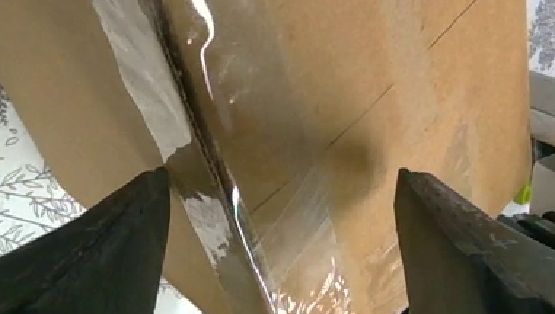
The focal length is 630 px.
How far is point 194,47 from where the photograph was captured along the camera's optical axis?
0.359 ft

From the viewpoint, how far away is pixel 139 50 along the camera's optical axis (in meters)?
0.12

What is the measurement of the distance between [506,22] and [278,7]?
8.8 centimetres

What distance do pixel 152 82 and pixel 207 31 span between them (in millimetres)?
18

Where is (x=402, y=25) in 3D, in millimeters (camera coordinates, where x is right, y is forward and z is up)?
(30, 145, 31)

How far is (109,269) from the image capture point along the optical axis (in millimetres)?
94

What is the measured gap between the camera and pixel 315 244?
0.15 meters

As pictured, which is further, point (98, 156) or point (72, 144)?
point (72, 144)

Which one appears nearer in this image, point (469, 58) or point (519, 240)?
point (519, 240)

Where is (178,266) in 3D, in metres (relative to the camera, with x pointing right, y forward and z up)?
(-0.028, 0.183, -0.031)

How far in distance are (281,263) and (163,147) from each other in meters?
0.04

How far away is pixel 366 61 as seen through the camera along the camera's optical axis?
141mm

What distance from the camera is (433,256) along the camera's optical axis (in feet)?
0.37

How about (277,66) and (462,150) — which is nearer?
(277,66)

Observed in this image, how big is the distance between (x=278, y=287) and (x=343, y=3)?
6.6 centimetres

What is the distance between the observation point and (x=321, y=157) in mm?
142

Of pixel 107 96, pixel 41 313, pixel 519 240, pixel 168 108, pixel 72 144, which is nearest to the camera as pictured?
pixel 41 313

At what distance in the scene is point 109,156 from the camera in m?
0.18

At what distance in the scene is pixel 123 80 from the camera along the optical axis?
13.5 cm

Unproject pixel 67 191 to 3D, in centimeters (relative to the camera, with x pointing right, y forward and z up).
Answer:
(-8.8, 26.8, -1.4)

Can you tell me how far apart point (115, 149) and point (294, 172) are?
0.191ft

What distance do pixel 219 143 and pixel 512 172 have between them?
0.13 m

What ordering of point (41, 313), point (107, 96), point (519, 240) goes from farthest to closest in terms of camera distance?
point (107, 96) → point (519, 240) → point (41, 313)
